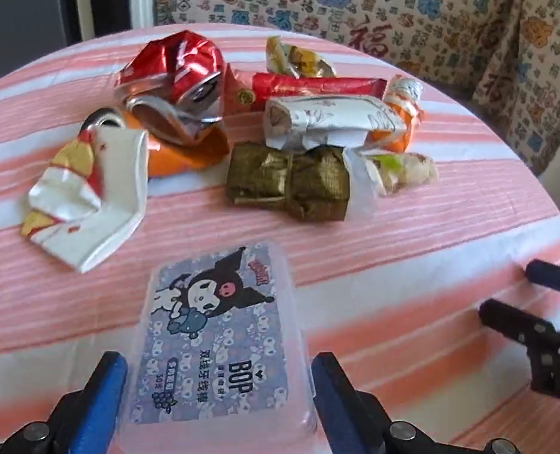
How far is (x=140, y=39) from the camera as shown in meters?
0.360

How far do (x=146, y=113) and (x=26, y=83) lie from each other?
0.200 meters

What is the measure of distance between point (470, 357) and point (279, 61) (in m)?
0.256

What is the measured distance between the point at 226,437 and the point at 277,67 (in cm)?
27.4

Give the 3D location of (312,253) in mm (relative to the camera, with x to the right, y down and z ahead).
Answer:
(18, 14, 197)

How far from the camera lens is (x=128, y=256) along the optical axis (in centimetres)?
17.5

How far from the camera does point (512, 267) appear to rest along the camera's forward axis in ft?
0.736

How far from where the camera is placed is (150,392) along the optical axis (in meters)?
0.096

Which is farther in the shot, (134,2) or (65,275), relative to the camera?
(134,2)

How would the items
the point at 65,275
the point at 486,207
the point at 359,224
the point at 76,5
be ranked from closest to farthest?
the point at 65,275 < the point at 359,224 < the point at 486,207 < the point at 76,5

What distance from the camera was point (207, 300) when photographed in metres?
0.117

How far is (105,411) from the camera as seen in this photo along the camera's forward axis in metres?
0.080

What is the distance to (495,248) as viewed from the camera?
232 millimetres

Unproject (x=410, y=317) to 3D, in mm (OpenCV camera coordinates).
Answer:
(72, 47, 182)

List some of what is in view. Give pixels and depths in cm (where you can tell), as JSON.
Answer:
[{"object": "gold wrapper", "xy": [289, 179], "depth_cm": 21.2}, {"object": "clear plastic box", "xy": [215, 341]}, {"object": "crushed red can", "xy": [173, 75], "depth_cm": 21.9}, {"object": "red wrapper", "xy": [316, 87], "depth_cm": 25.2}]

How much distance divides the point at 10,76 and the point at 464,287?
0.455m

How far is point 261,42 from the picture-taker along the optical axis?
15.24 inches

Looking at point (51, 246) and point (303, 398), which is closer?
point (303, 398)
